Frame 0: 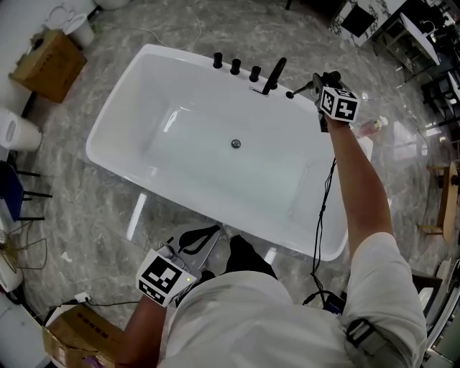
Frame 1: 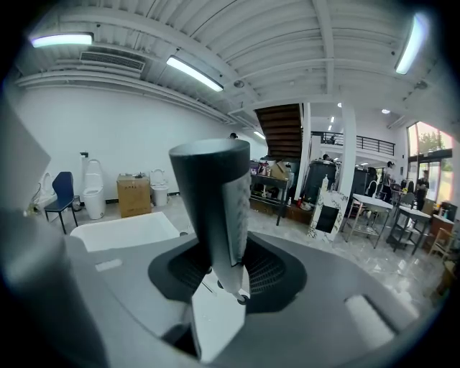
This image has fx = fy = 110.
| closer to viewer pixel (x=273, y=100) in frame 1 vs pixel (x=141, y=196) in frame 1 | Pixel (x=141, y=196) in frame 1. |
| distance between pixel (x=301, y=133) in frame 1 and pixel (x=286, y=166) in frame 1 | 1.20 m. |
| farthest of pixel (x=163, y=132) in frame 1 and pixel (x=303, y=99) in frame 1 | Pixel (x=163, y=132) in frame 1. |
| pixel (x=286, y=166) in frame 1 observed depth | 3.05 m. |
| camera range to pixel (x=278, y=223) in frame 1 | 1.88 m. |
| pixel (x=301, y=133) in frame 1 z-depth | 2.91 m. |
